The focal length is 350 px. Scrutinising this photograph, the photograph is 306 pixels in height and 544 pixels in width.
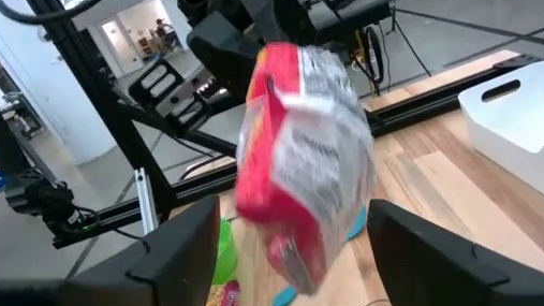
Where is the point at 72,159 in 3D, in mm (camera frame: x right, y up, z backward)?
(-2286, -74, -3912)

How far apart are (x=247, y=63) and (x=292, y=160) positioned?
0.112 m

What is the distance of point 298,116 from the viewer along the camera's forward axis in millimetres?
126

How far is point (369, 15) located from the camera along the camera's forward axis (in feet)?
3.629

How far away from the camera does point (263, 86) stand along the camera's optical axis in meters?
0.138

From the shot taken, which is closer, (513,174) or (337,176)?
(337,176)

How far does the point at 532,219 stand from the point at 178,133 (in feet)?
1.255

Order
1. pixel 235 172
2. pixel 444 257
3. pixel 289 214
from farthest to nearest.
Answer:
pixel 235 172
pixel 289 214
pixel 444 257

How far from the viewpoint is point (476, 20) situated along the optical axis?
3658 millimetres

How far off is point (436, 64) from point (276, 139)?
3.361m

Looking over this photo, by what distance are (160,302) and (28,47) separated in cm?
421.8

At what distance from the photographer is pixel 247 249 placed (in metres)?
0.514

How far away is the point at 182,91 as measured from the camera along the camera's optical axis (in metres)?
0.251

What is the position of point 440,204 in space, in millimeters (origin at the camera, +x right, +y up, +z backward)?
(215, -66, -450)

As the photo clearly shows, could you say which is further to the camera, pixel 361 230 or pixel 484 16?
pixel 484 16

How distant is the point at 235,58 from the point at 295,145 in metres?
0.113

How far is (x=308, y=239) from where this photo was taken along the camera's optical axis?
0.115 meters

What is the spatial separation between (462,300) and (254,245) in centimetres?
47.1

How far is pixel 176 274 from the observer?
0.220 feet

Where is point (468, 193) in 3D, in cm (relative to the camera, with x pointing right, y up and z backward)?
(25.0, -5.2, -44.9)

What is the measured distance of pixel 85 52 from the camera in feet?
1.924

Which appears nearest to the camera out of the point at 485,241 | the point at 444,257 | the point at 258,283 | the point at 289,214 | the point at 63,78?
the point at 444,257

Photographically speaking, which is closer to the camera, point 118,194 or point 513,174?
point 513,174
